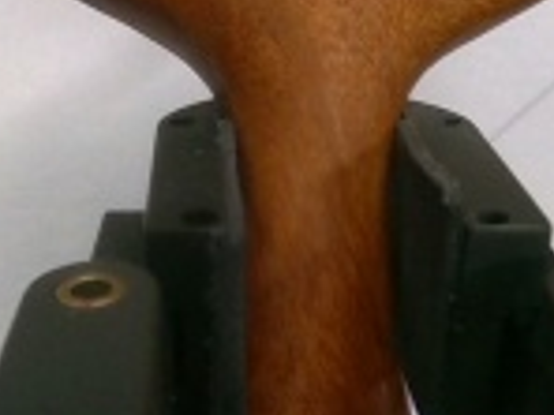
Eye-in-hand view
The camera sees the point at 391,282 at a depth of 0.096 m.
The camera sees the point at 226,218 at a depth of 0.082 m.
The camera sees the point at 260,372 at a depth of 0.090 m.
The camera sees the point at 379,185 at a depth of 0.098 m.
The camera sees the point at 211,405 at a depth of 0.083 m.
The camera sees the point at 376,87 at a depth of 0.099 m.
